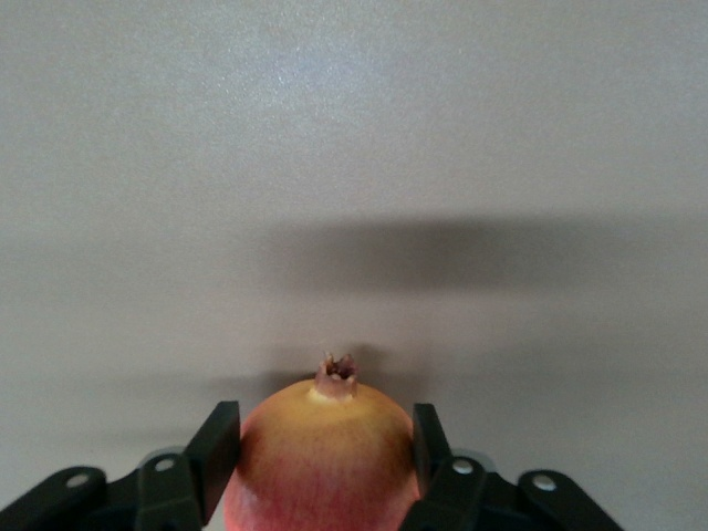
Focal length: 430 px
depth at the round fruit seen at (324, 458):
13.8 centimetres
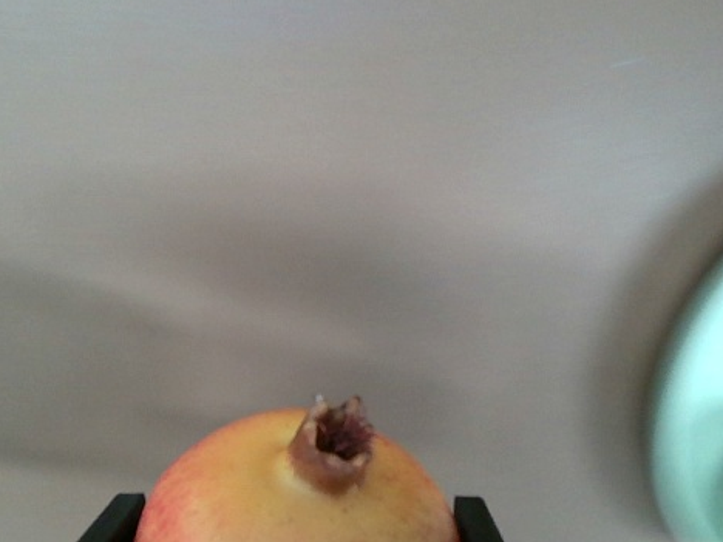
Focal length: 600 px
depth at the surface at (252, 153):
21.9 centimetres
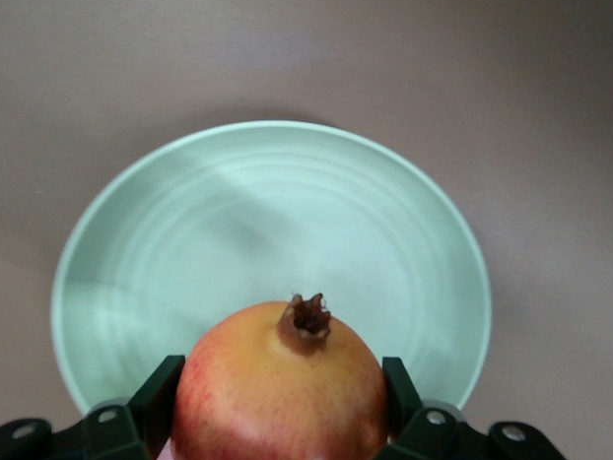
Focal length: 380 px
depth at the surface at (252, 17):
18.1 centimetres
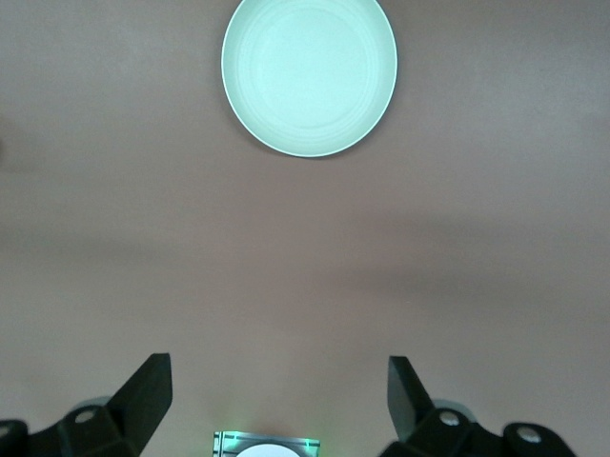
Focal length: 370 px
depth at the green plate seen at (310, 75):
49.3 centimetres
